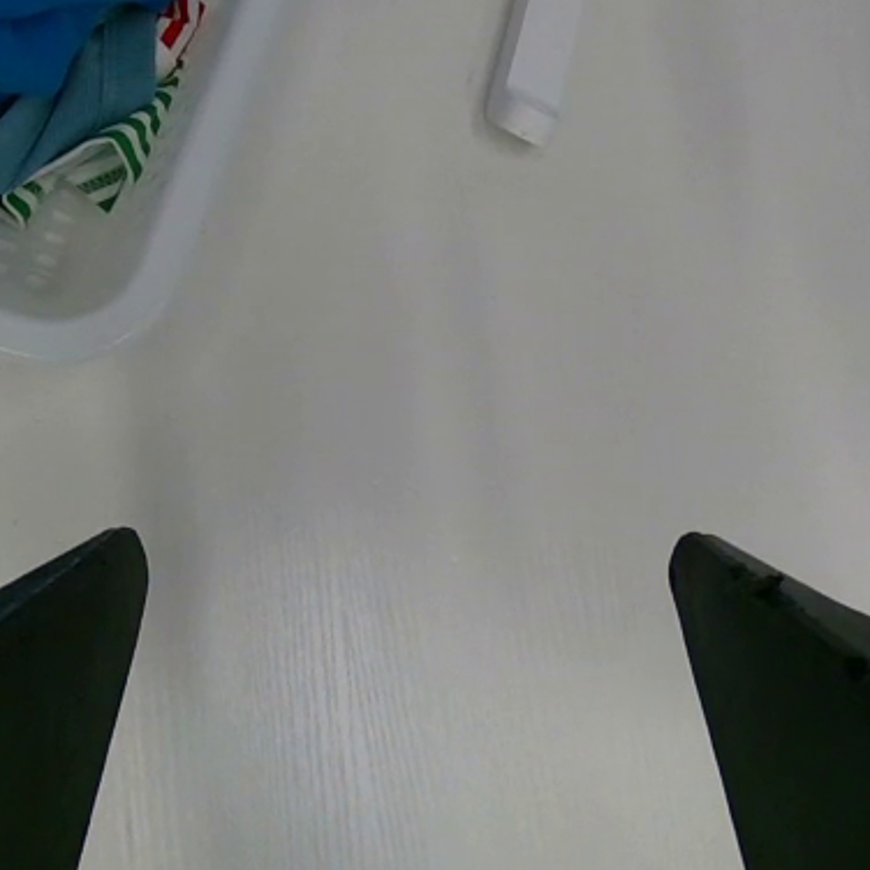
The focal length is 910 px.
**lateral offset of the blue garment located at (112, 77) from the gripper fingers? Tell me briefly.**
Best guess: 10.9 centimeters left.

**How much more forward travel do the fingers need to be level with the blue garment located at (112, 77)? Tell me briefly.**
Around 21.4 centimeters to go.

